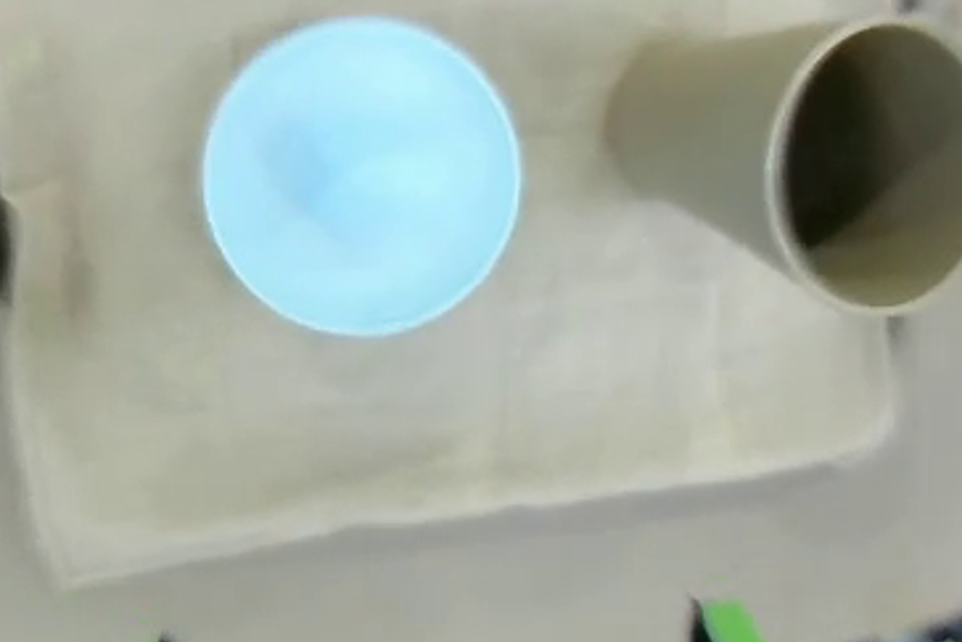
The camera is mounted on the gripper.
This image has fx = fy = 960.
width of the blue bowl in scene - 0.117 metres
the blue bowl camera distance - 0.364 metres
